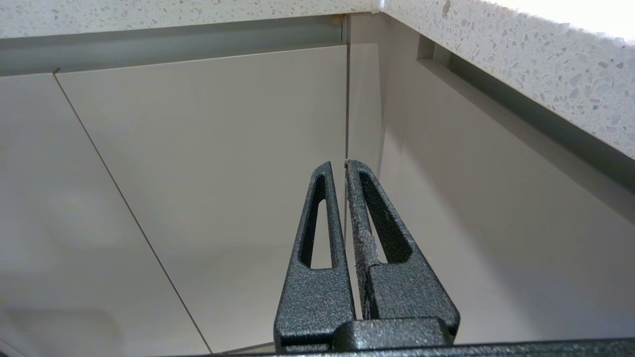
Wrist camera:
Tell me if the spot at (482, 110) is farther away than the spot at (102, 203). Reply YES or NO.
NO

How far away from the viewer does the cabinet doors near (198, 174) sit (centimetres)? Digits only.
43.1

For the spot at (196, 134) and the spot at (14, 273), which is farther from the camera?
spot at (14, 273)

How much distance separates the camera from the spot at (49, 328) (centimetres)? Digits only.
57.6

camera distance: the spot at (215, 287) less than the spot at (469, 241)? Reply YES or NO.
NO

